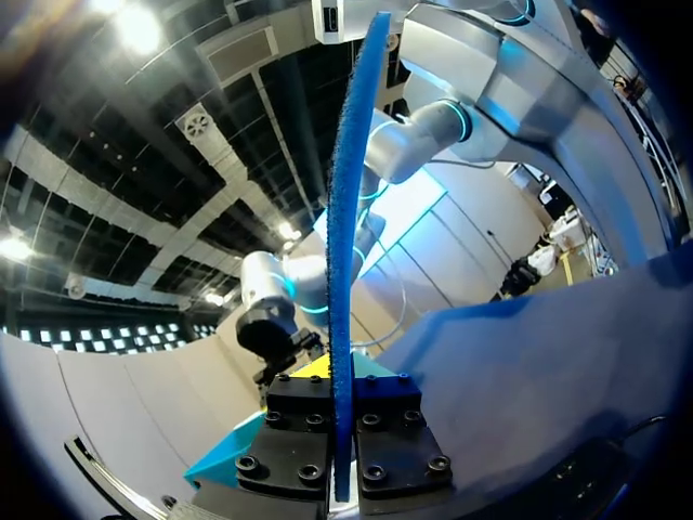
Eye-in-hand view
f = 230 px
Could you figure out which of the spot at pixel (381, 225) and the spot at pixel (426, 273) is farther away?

The spot at pixel (426, 273)

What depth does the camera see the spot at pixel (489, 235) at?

203 cm

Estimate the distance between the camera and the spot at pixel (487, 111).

36 cm

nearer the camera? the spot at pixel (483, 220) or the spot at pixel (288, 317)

The spot at pixel (288, 317)

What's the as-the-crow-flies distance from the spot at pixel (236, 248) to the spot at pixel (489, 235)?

593 cm

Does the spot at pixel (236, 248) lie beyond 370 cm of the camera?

Yes

